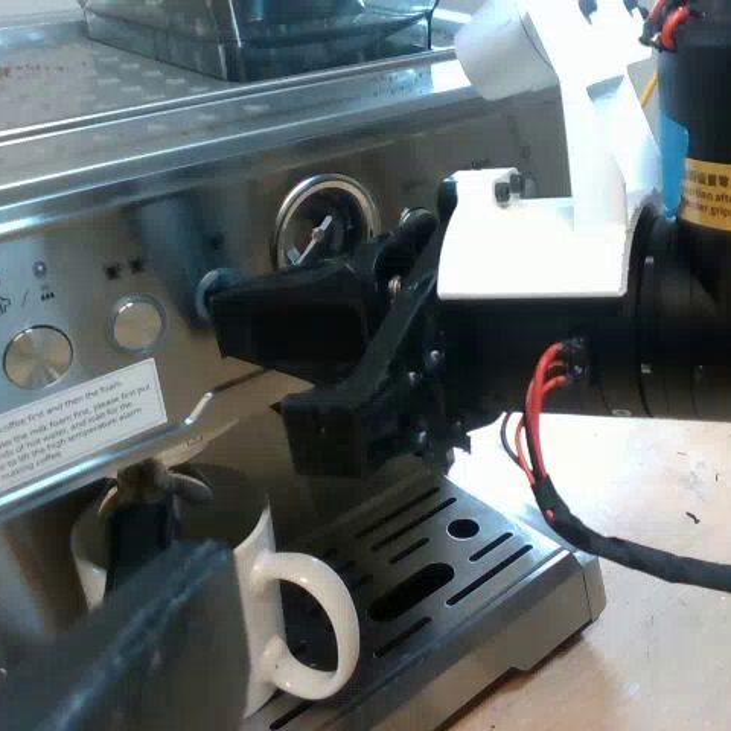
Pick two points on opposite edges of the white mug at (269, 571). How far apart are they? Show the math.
True size ≈ 10.7 cm
Edges: (235, 471), (313, 699)
Size in pixels = sqrt((313 - 235)^2 + (699 - 471)^2) = 241 px
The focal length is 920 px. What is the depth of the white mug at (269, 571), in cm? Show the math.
Depth = focal length * true size / size in pixels = 920 * 10.7 / 241 = 40.8 cm
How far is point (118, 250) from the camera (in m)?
0.271
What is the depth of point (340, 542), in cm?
52.3
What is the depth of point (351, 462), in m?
0.208
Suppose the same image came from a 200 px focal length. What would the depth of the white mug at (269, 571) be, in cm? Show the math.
Depth = focal length * true size / size in pixels = 200 * 10.7 / 241 = 8.9 cm
